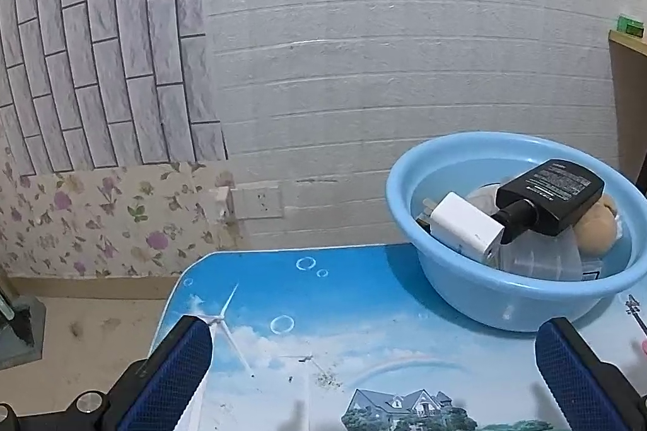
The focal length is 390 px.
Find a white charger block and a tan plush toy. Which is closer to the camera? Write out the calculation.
White charger block: at (458, 225), depth ≈ 24.3 cm
Tan plush toy: at (595, 230), depth ≈ 27.3 cm
Comparison: 24.3 < 27.3
Answer: white charger block
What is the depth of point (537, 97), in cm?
80.4
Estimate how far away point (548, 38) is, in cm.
72.4
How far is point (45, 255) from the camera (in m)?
0.892
